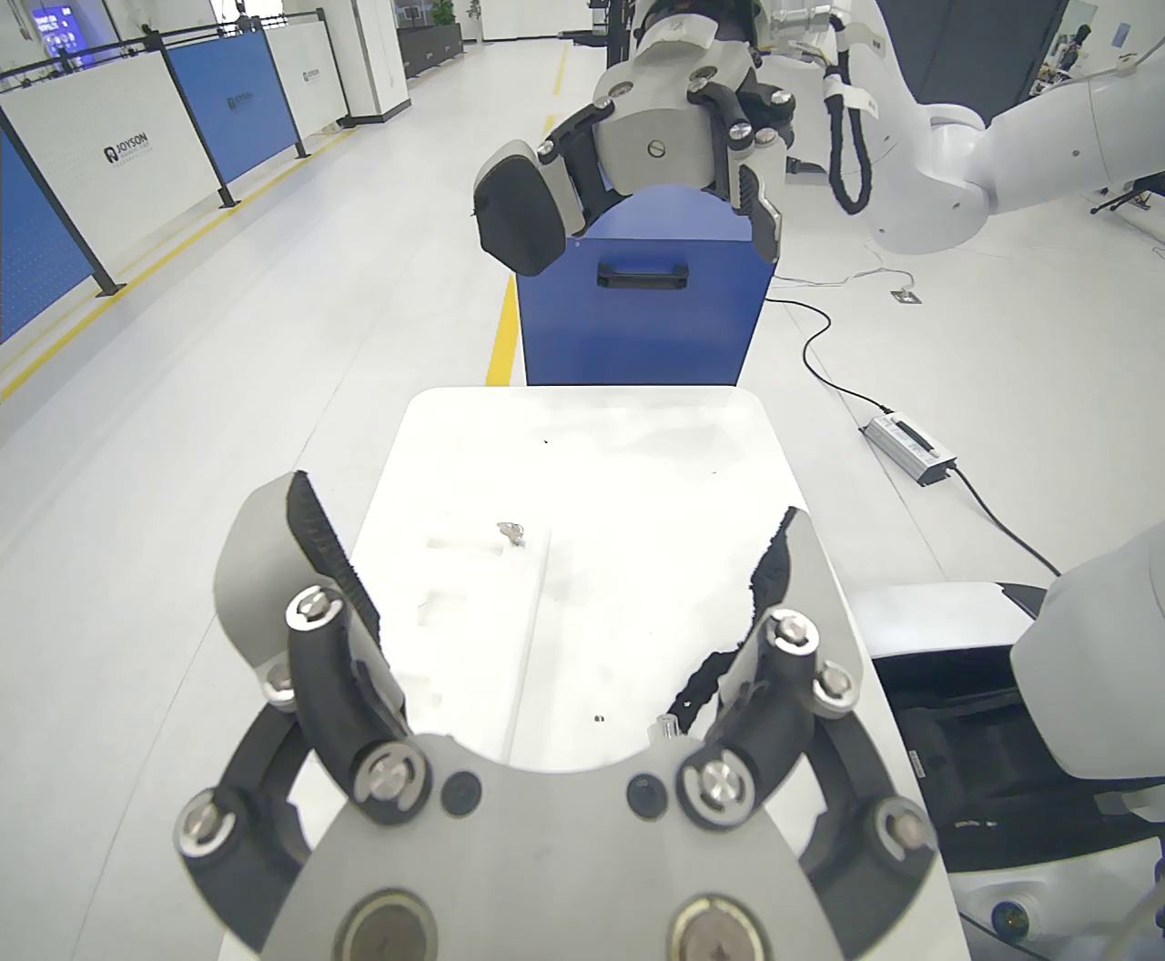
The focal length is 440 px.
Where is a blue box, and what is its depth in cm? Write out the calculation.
Pixel: (661, 291)
Edges: (517, 285), (768, 285)
Size in pixels = 768 − 517 = 251 px
Real size ≈ 40.1 cm
Depth = focal length × real size / size in pixels = 440 × 40.1 / 251 = 70.3 cm
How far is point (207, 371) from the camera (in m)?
1.888
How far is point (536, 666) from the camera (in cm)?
45.8
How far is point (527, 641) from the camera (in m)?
0.470
